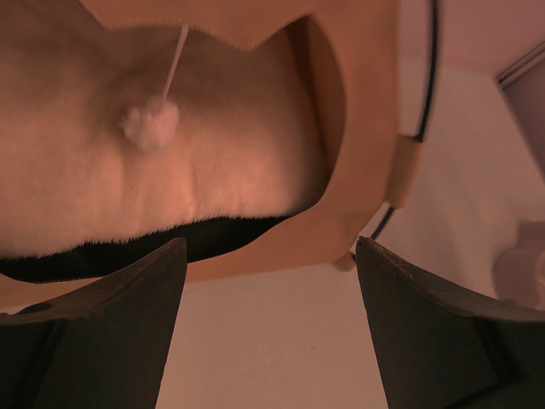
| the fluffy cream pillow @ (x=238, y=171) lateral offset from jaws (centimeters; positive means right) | -2.9 |
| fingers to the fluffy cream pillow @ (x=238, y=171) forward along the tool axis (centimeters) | 12.4 |
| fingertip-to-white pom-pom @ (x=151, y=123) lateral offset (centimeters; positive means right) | -8.5 |
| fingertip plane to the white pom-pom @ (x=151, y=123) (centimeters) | 11.2 |
